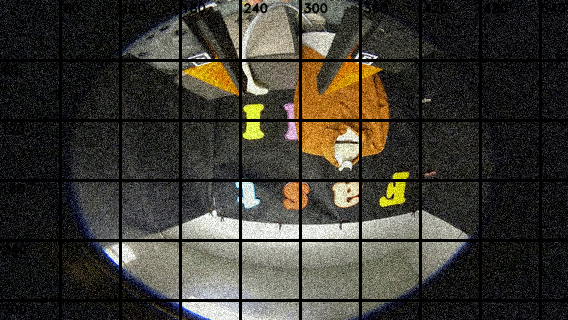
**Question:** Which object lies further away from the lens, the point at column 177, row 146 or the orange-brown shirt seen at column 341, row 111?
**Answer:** The point at column 177, row 146

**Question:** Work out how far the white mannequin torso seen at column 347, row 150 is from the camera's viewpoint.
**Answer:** About 22.4 inches

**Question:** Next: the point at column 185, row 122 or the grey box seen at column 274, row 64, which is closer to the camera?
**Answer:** The grey box seen at column 274, row 64

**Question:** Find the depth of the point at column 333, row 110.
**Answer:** About 21.5 inches

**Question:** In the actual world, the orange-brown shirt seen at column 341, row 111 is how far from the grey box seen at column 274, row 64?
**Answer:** About 13.5 inches

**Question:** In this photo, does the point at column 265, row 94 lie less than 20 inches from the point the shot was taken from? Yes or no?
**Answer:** No

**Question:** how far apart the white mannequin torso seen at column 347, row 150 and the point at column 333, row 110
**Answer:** About 7.8 inches

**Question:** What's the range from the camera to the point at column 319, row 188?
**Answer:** About 38.7 inches

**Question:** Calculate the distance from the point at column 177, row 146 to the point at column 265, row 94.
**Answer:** About 31.1 inches

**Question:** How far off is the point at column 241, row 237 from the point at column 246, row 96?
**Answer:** About 58.3 inches

